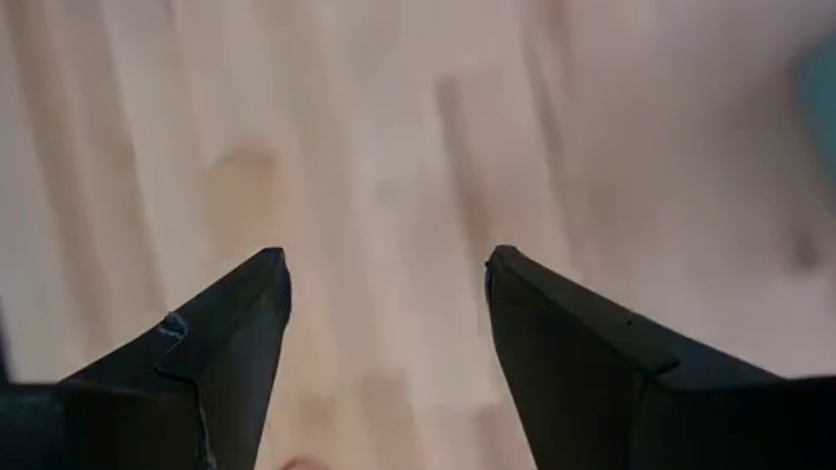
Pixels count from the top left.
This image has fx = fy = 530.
Forward gap along the gripper's axis between gripper tips and the teal basket at pixel (831, 76)? I need it in cm. Approximately 7.0 centimeters
Which way is the teal basket at pixel (831, 76), left or right of the gripper jaws? Right
As seen by the hand camera, should the hand move up or down to line up on the teal basket at pixel (831, 76)? Up
